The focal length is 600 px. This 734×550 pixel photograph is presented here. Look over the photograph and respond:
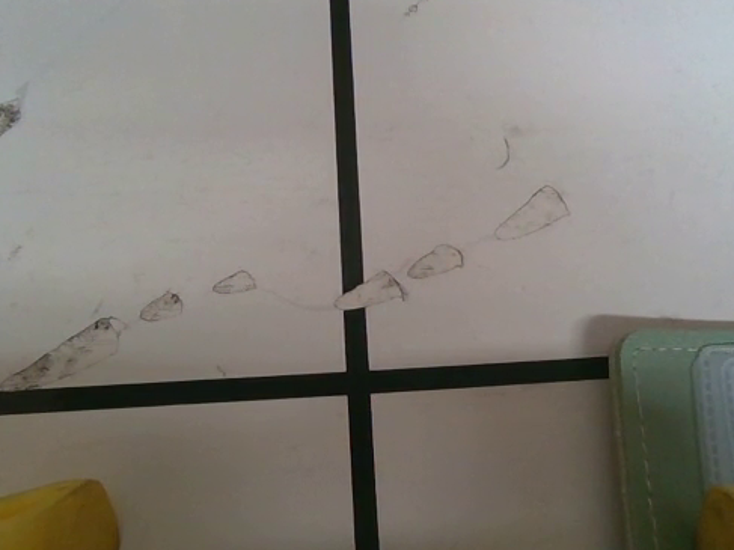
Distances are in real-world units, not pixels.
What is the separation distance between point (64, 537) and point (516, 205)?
91mm

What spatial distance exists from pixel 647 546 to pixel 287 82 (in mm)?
105

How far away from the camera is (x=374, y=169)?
0.112 m

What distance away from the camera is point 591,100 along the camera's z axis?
11.8 cm

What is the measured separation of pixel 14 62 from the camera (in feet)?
0.377

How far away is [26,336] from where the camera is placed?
0.102 meters

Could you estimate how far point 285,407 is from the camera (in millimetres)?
101

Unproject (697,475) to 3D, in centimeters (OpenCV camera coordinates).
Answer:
(5.7, 3.5, 9.9)

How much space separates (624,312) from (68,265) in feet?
0.327

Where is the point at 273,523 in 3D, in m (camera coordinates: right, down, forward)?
(-0.015, 0.041, 0.096)

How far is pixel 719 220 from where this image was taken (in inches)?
4.44

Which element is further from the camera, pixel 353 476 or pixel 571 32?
pixel 571 32

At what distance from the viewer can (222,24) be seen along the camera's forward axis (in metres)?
0.119

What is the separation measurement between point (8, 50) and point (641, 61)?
0.124 meters

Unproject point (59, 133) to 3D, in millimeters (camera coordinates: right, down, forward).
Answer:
(-56, -26, 112)

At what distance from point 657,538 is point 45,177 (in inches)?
4.86

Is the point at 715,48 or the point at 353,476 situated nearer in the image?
the point at 353,476

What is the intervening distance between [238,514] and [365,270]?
46mm

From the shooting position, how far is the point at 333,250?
10.8cm

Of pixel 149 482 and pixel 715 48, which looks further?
pixel 715 48

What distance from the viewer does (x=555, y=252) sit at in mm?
110
